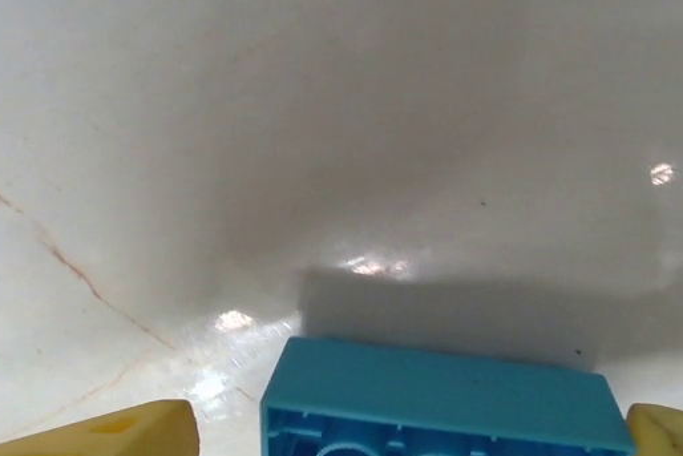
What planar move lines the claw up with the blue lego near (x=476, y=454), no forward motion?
right 1.2 cm and down 0.4 cm
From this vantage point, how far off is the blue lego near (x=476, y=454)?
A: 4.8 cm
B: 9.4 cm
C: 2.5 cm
B
